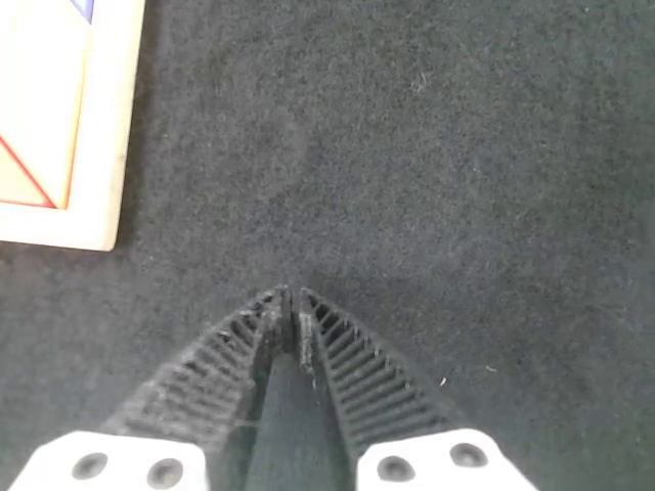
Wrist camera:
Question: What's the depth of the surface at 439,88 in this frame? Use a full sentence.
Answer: The surface at 439,88 has a depth from the camera of 13.7 centimetres.

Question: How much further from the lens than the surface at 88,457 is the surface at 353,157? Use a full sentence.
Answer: The surface at 353,157 is farther from the camera than the surface at 88,457 by 6.3 centimetres.

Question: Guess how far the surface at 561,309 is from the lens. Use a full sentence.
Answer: The range from the camera to the surface at 561,309 is 13.5 centimetres.

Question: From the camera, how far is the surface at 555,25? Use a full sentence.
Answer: From the viewpoint of this photo, the surface at 555,25 is 14.1 centimetres away.

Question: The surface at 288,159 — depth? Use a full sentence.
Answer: From where the picture was taken, the surface at 288,159 is about 13.4 centimetres away.

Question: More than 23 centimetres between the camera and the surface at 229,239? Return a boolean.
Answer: False

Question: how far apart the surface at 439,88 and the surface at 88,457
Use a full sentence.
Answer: The segment joining the surface at 439,88 and the surface at 88,457 has a length of 12.4 centimetres.

